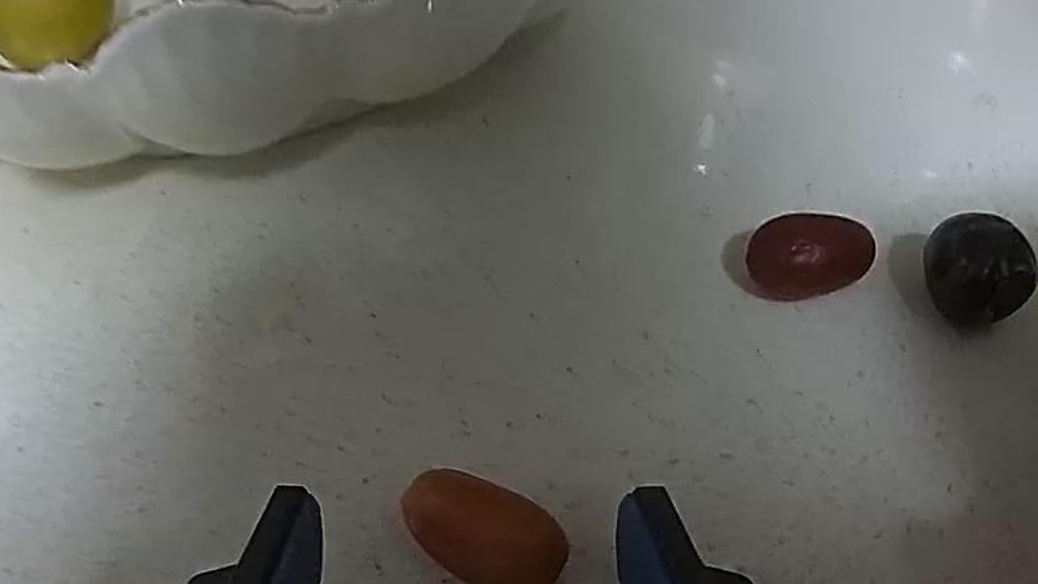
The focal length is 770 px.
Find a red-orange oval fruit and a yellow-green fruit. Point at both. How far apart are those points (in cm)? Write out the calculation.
Red-orange oval fruit: at (484, 548), depth ≈ 12.1 cm
Yellow-green fruit: at (48, 3), depth ≈ 20.8 cm
Difference in the image plane ≈ 19.4 cm
Depth difference = 20.8 - 12.1 = 8.7 cm
Total distance = √(difference in the image plane² + depth difference²) = √(19.4² + 8.7²) = 21.3 cm
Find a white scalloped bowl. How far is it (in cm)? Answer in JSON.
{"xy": [227, 46], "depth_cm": 13.4}
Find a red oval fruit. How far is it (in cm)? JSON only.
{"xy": [810, 256], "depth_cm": 15.6}
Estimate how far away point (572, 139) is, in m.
0.202
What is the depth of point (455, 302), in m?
0.169
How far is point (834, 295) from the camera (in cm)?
16.4
